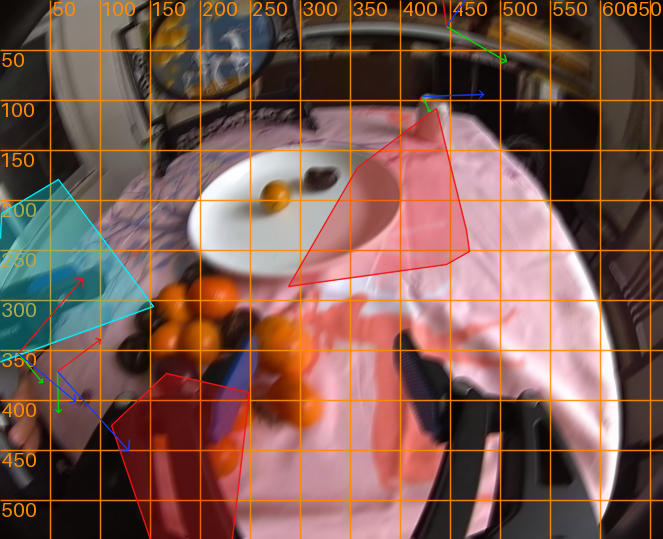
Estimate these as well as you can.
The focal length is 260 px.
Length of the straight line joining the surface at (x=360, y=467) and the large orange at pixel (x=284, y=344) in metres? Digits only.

0.101

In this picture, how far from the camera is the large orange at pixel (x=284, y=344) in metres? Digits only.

0.161

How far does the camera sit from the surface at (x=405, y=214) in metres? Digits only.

0.283

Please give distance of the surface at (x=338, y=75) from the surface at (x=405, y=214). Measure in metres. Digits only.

1.045

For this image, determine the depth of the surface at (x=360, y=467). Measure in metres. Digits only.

0.133

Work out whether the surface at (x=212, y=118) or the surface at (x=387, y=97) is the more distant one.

surface at (x=387, y=97)

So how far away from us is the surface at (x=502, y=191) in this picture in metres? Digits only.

0.299

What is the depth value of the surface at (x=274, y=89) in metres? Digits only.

1.031

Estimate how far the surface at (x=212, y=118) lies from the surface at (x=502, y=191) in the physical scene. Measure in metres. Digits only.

0.605

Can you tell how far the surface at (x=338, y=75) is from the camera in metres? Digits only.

0.918

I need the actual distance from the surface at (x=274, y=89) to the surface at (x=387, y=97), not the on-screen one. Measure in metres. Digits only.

0.564

